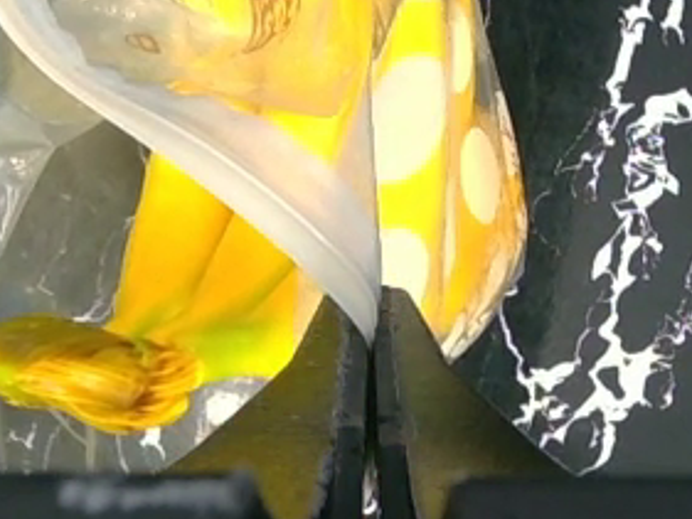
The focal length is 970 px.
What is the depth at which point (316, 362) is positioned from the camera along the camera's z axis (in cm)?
11.2

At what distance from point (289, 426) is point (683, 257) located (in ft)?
1.115

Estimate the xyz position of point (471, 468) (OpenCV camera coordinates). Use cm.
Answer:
(1.1, 1.8, 8.2)

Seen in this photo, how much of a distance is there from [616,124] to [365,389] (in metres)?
0.298

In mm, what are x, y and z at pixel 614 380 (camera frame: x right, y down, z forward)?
(115, 51, 414)

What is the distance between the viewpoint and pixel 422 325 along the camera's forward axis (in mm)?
128

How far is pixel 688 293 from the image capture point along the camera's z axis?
40.5 cm

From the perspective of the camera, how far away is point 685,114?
38.1 centimetres

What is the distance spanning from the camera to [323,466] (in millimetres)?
83

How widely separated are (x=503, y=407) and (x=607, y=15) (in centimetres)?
16.8

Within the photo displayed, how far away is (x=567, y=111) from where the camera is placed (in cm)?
37.7

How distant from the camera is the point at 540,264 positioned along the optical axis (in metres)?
0.395

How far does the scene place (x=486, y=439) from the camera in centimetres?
8.9
